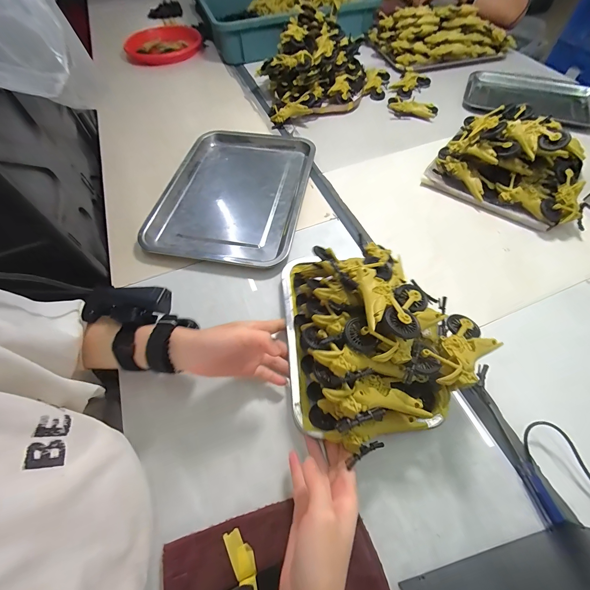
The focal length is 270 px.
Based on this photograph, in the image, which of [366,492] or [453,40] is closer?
[366,492]

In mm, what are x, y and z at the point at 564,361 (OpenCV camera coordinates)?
(356, 88, 359)

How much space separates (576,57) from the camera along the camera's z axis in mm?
1496

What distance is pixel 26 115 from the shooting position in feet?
1.249

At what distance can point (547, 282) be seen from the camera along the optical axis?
42.1cm

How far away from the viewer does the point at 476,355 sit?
29.5cm

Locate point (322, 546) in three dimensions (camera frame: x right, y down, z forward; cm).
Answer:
(2.0, 18.3, 19.8)

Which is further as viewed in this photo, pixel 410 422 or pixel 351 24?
pixel 351 24

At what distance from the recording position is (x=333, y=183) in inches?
22.02

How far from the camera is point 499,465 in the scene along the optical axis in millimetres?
306

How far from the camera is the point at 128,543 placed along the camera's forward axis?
0.241m

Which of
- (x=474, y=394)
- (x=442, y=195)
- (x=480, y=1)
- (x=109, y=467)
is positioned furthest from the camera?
(x=480, y=1)

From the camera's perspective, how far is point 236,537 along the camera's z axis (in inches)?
10.62

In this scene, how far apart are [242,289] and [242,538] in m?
0.302

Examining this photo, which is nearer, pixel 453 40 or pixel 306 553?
pixel 306 553

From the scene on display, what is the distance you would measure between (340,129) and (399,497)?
2.415 feet

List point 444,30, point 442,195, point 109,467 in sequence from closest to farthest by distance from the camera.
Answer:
point 109,467 < point 442,195 < point 444,30

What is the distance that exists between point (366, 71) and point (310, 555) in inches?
37.34

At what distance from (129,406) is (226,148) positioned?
0.548m

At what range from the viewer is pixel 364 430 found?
0.285 m

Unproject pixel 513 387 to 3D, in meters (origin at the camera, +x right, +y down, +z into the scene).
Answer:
(0.280, 0.119, 0.349)

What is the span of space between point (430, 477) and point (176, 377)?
323 millimetres

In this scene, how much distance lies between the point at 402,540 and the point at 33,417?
0.342 metres
